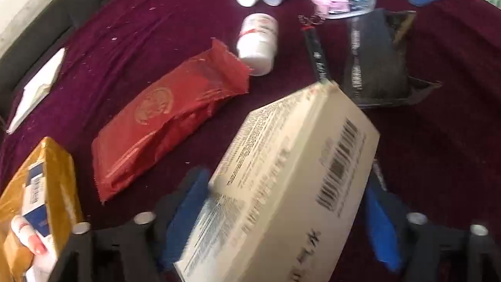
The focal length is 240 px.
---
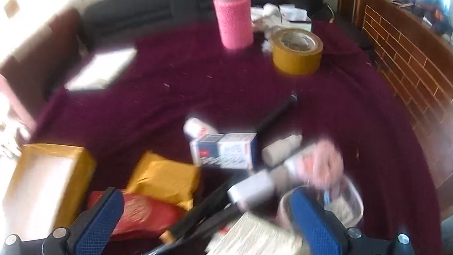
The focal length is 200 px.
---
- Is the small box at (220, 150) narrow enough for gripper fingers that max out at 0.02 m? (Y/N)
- N
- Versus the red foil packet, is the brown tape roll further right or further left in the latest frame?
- Right
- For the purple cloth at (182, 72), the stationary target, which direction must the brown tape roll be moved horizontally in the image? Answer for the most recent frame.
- Left
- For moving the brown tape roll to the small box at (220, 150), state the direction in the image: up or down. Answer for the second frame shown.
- Down
